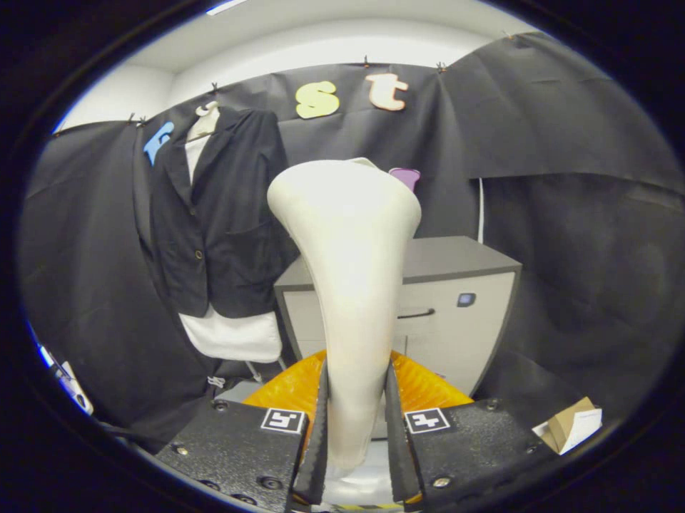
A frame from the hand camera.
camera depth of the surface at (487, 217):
0.697 m
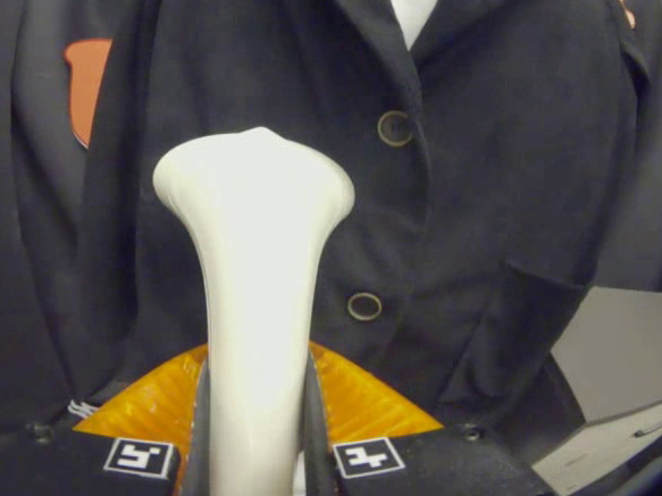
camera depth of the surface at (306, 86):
0.197 m
